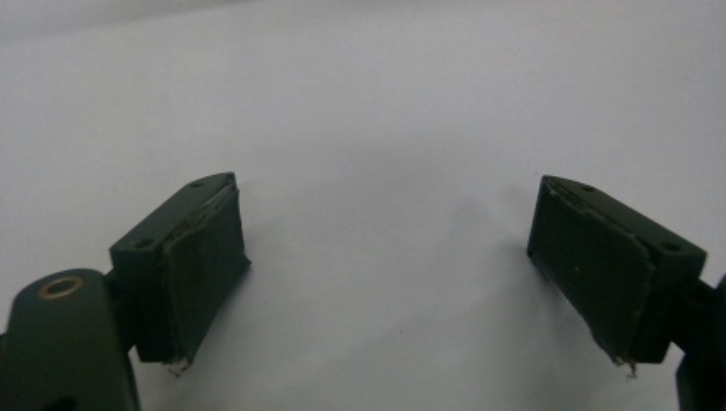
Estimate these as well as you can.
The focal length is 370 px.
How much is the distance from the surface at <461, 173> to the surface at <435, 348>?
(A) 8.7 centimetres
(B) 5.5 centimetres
B
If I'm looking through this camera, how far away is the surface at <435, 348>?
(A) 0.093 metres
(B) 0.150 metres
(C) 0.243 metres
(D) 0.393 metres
A
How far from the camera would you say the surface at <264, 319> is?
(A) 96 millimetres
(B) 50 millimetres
A
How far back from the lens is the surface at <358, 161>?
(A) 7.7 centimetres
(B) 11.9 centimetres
B
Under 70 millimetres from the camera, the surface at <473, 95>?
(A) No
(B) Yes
A
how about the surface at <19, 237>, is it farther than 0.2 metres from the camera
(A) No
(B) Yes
A
